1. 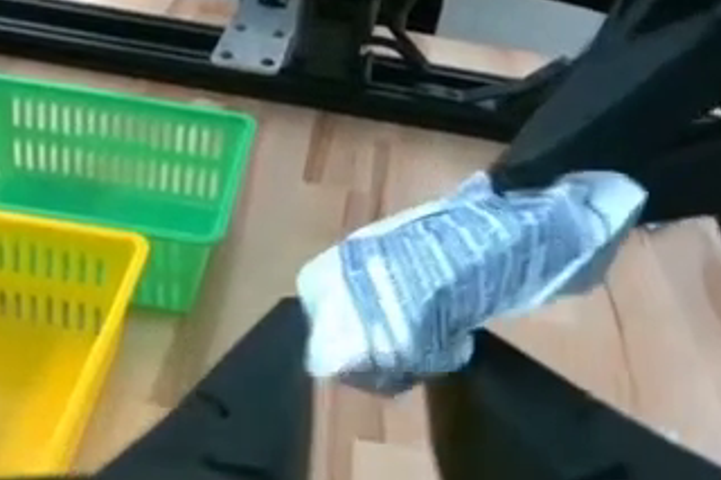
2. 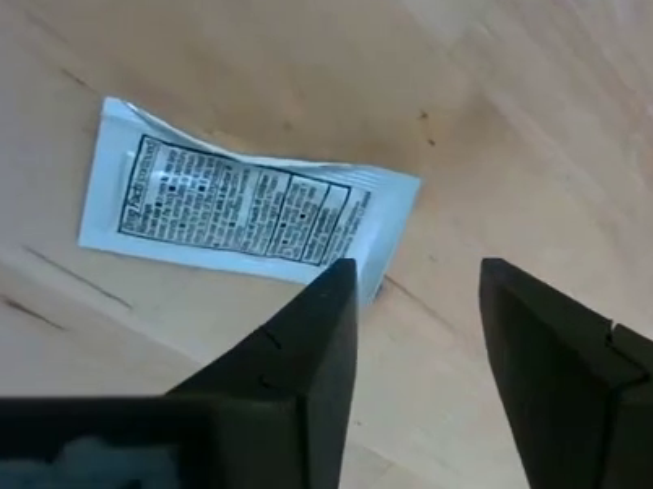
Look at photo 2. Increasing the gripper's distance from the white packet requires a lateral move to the right.
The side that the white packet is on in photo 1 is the right.
